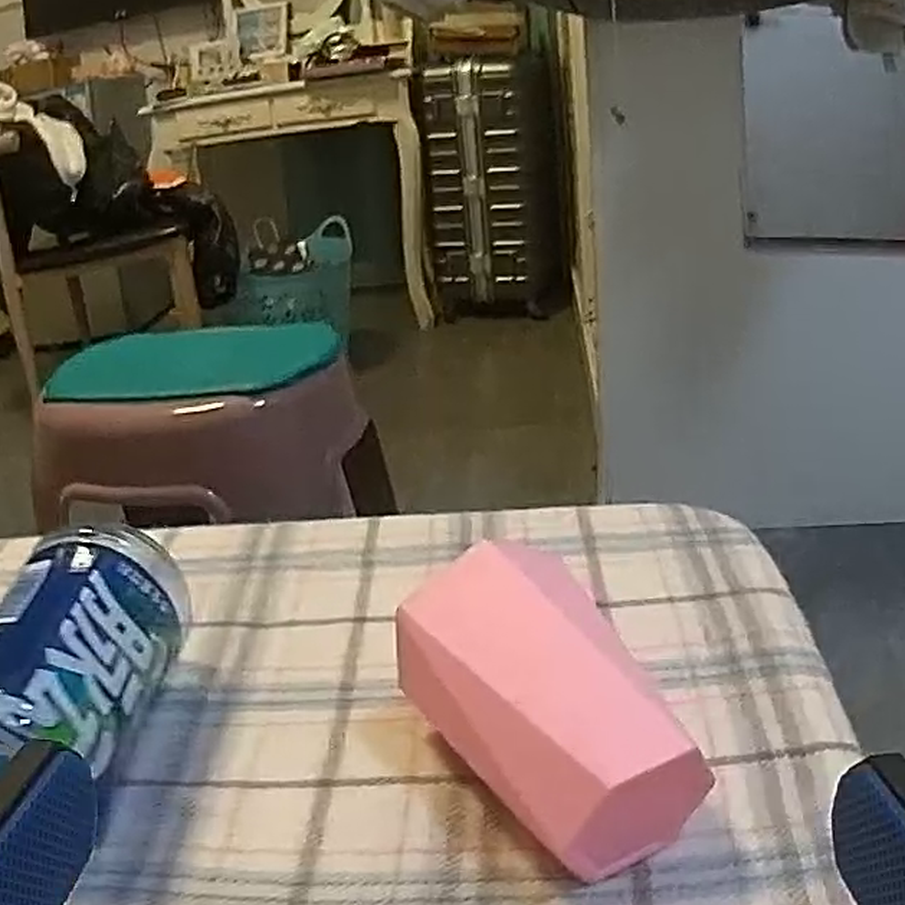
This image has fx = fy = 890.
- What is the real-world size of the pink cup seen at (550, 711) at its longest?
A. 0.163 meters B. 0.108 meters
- B
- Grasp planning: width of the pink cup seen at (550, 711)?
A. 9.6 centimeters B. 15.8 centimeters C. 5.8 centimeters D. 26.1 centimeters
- C
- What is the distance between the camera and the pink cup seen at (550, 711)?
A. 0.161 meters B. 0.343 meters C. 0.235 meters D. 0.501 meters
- C
